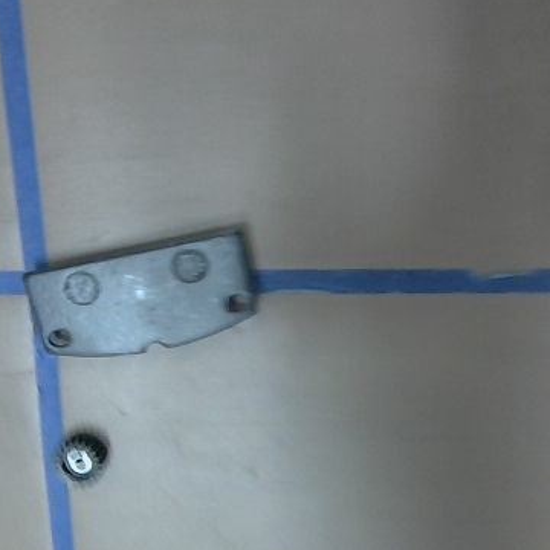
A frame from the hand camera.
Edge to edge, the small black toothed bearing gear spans 2.0 cm.
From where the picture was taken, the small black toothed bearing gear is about 30.7 cm away.
